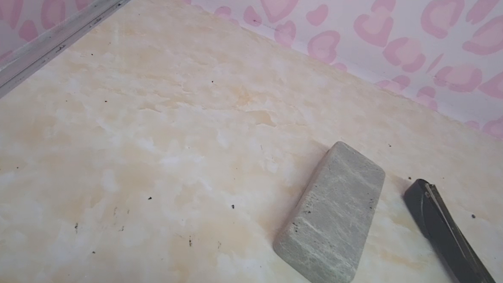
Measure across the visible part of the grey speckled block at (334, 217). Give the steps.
Real size ≈ 6.9 cm
Edge pixels: (300, 197), (366, 236)
Size in the image = √((366 − 300)² + (236 − 197)²) = 77 px
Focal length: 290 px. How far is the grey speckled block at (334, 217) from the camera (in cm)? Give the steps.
Depth = focal length × real size ÷ size in the image = 290 × 6.9 ÷ 77 = 26.0 cm
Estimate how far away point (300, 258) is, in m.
0.251
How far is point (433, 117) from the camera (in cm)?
51.8
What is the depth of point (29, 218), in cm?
22.9
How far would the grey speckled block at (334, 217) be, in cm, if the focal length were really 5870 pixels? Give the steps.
Depth = focal length × real size ÷ size in the image = 5870 × 6.9 ÷ 77 = 526.0 cm
